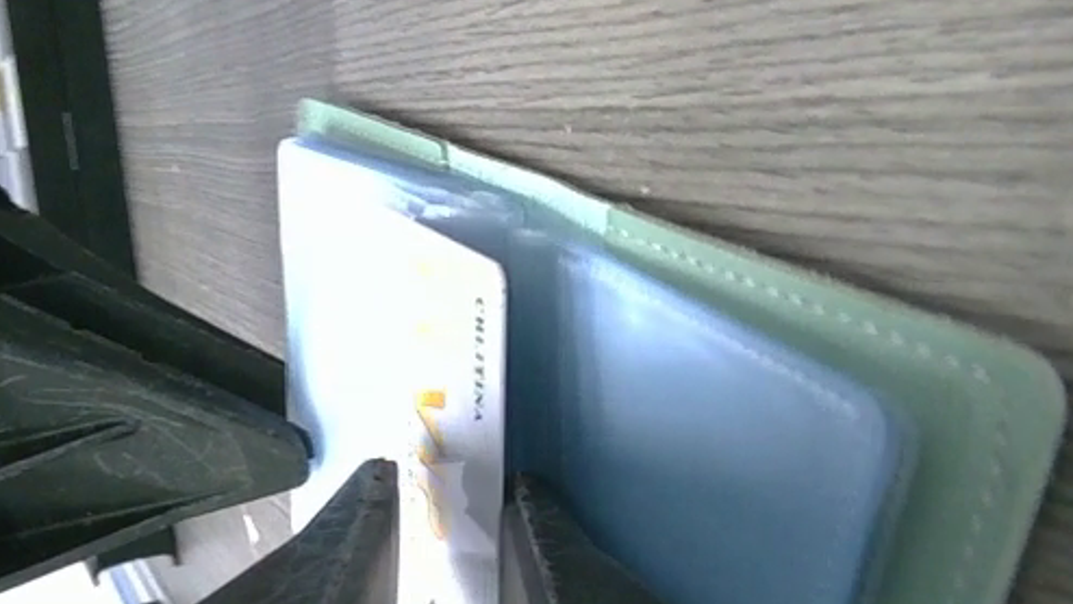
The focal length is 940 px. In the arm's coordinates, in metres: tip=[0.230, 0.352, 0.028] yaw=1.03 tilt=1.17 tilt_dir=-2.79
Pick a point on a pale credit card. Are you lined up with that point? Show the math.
Pale credit card: at (394, 292)
Where the gripper would land if it went straight down: (446, 494)
Offset right in the image ~ -0.012 m
Offset up in the image ~ 0.031 m
Image right, in the arm's axes = (cos(yaw), sin(yaw)) = (cos(1.03), sin(1.03)) = (0.515, 0.857)
Image up, in the arm's axes = (-sin(yaw), cos(yaw)) = (-0.857, 0.515)
Move = offset right * image right + offset up * image up = -0.012 * (0.515, 0.857) + 0.031 * (-0.857, 0.515) = (-0.033, 0.006) m
New position = tip + move = (0.230, 0.352) + (-0.033, 0.006) = (0.197, 0.358) m
Distance to move = sqrt((-0.033)**2 + 0.006**2) = 0.034 m
Lined up (within 0.02 m)? 0.034 >= 0.02, so no
